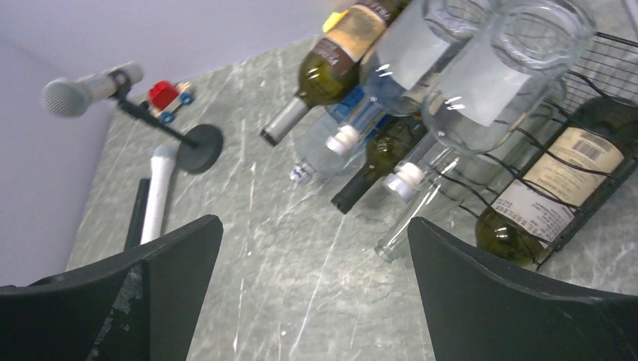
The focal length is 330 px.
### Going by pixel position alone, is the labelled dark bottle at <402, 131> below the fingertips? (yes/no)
No.

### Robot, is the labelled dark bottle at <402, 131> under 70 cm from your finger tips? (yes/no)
Yes.

